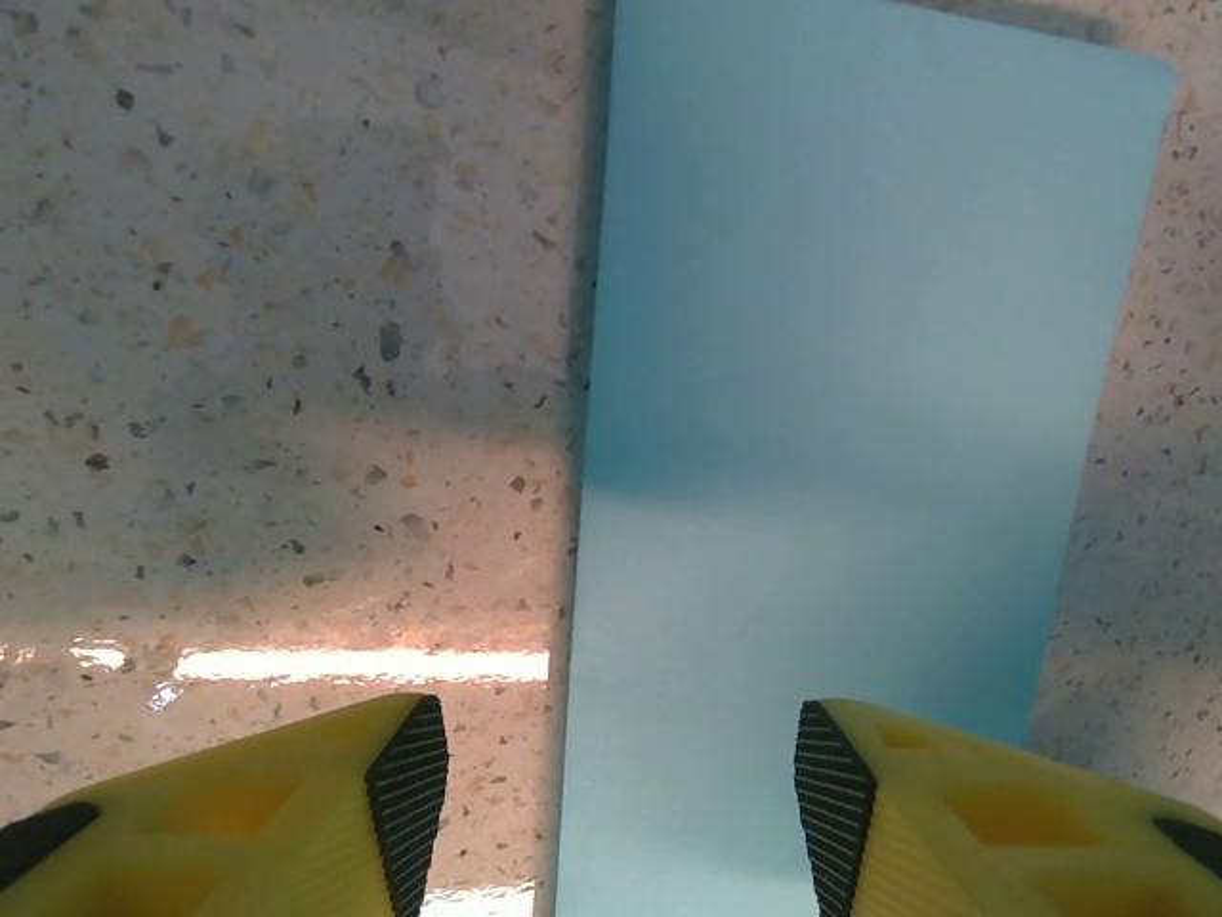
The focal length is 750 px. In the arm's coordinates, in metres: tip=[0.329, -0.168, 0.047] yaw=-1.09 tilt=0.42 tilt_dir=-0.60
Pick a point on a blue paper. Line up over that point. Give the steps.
Blue paper: pixel (871, 220)
Where the gripper would land: (543, 605)
Error right in the picture ≈ 0.060 m
Error up in the picture ≈ 0.062 m
Picture right, in the arm's axes = (cos(yaw), sin(yaw)) = (cos(-1.09), sin(-1.09)) = (0.462, -0.887)
Picture up, in the arm's axes = (-sin(yaw), cos(yaw)) = (0.887, 0.462)
Move = error right * picture right + error up * picture up = 0.060 * (0.462, -0.887) + 0.062 * (0.887, 0.462) = (0.083, -0.025) m
New position = tip + move = (0.329, -0.168) + (0.083, -0.025) = (0.412, -0.193) m
Distance to move = sqrt(0.083^2 + (-0.025)^2) = 0.087 m
Lined up before the move (within 0.02 m)? 0.087 >= 0.02, so no
